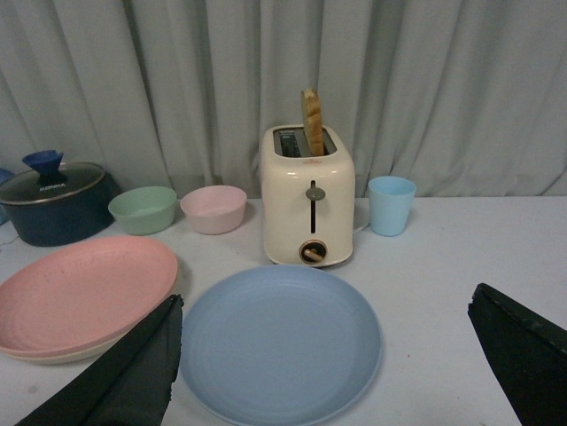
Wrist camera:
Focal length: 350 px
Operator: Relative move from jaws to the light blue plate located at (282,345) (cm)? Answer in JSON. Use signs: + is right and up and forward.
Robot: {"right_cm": -1.1, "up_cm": -25.9, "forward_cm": 19.9}
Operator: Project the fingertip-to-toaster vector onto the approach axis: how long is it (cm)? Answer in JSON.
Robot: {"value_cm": 33.0}
